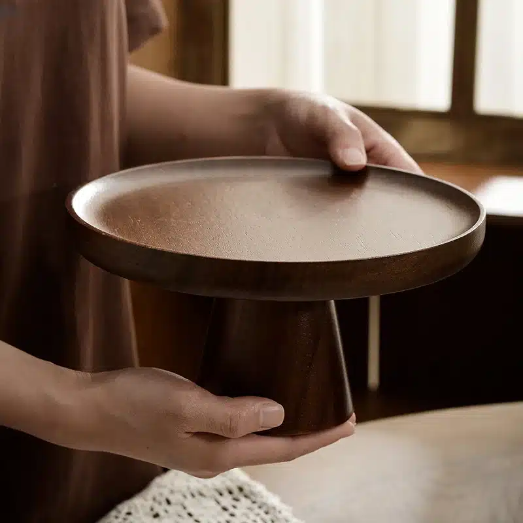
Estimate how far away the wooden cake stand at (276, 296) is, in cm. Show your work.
Edge pixels: (69, 213), (484, 213)
Real size ~ 25.8 cm
Size in the image = 484 - 69 = 415 px
Focal length ~ 1670 px
Distance = focal length * real size / size in the image = 1670 * 25.8 / 415 = 103.8 cm
